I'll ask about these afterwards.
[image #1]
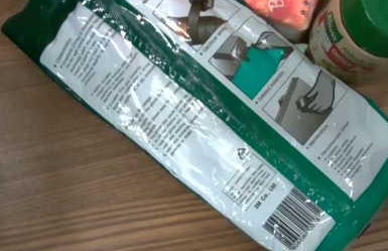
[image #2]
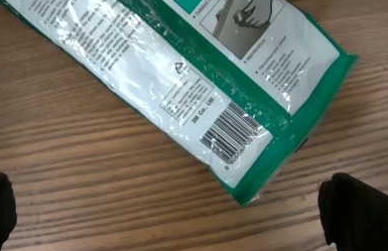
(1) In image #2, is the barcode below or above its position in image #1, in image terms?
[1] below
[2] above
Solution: 2
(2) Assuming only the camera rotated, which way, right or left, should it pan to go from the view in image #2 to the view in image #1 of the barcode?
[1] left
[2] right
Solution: 1
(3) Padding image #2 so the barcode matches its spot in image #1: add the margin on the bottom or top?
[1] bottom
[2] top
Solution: 2
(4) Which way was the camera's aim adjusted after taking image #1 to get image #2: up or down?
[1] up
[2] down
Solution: 2
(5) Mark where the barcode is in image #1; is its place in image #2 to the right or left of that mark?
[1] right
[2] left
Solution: 2
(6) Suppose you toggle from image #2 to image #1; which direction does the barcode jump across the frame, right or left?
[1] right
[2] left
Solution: 1
